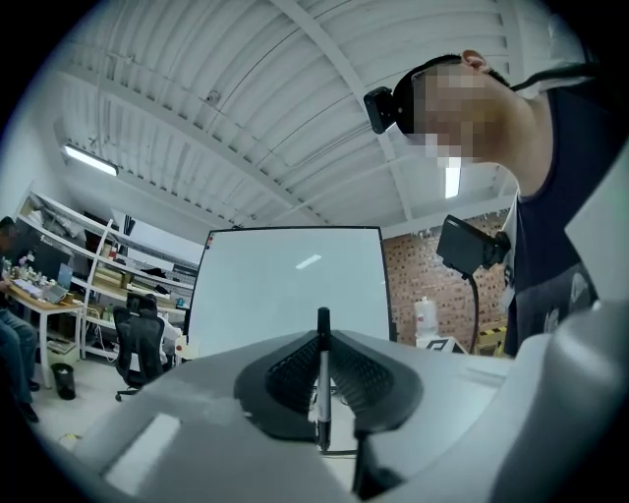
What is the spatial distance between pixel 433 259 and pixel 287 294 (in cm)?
216.3

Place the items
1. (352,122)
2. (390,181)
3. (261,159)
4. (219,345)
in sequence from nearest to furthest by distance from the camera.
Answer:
(219,345) → (352,122) → (261,159) → (390,181)

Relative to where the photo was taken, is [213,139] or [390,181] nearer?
[213,139]

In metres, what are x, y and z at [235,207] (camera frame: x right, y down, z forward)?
(-1.482, -0.859, 2.369)

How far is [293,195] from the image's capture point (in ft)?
7.089

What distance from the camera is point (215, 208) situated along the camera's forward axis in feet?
7.757

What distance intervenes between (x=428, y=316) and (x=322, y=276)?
1576mm

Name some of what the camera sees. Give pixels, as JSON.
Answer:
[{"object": "black marker", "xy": [323, 388]}]

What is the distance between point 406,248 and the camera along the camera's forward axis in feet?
7.172

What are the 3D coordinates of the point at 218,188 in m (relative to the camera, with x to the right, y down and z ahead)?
(-1.542, -1.048, 1.918)

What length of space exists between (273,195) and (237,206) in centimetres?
91.6

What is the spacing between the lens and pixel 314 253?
81.8 cm

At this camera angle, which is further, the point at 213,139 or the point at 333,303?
the point at 213,139

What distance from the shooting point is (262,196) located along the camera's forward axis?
84.76 inches

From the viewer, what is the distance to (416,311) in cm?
159.9

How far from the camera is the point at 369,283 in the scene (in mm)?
738

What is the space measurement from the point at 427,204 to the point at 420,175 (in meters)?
0.686

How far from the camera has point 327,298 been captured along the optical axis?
28.51 inches
